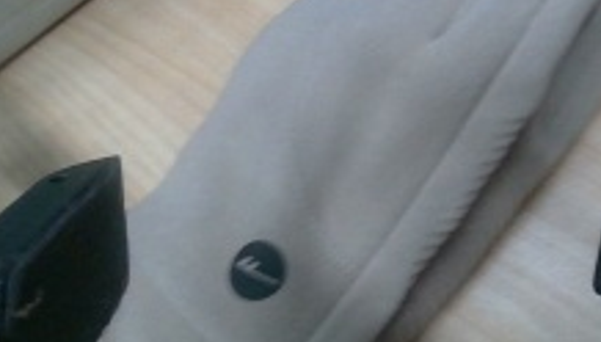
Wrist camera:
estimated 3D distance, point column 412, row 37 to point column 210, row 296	9 cm
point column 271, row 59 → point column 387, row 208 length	6 cm
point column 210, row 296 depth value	15 cm
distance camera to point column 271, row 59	18 cm
